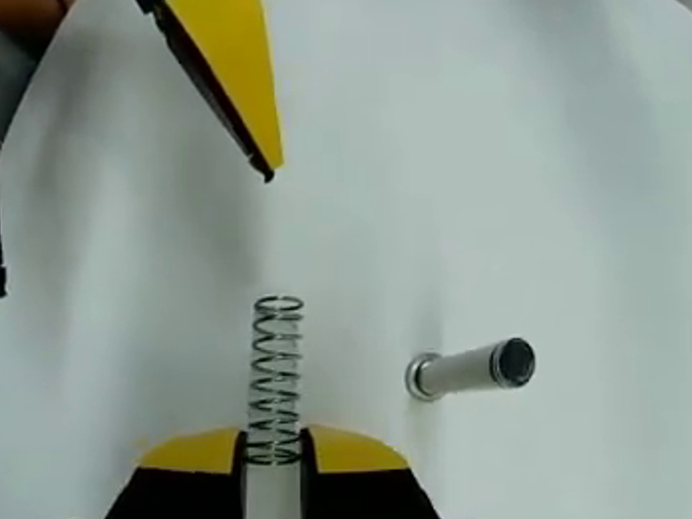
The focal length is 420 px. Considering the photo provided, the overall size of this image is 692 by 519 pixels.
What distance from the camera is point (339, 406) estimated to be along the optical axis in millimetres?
134

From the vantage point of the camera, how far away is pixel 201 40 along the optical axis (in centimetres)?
7.7

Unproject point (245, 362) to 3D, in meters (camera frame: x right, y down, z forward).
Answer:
(-0.032, 0.034, 0.134)

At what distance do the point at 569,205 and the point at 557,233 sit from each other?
0.019 meters

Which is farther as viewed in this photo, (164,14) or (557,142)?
(557,142)

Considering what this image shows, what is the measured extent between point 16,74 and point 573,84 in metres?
0.311

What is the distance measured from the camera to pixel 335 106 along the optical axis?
17.3 centimetres

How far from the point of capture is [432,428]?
137 mm

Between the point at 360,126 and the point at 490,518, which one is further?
the point at 360,126

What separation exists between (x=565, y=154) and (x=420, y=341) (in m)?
0.126

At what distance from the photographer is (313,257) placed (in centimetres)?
14.9

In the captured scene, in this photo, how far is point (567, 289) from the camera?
0.165m

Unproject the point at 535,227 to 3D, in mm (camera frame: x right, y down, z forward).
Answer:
(84, -13, 171)

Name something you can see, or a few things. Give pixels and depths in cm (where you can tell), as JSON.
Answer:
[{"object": "pin", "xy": [466, 368], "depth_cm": 10.2}, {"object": "spring", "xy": [279, 360]}]

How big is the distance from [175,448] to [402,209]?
0.379 feet

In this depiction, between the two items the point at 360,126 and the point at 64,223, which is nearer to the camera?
the point at 64,223

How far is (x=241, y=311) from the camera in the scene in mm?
139

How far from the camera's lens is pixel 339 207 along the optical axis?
6.20 inches
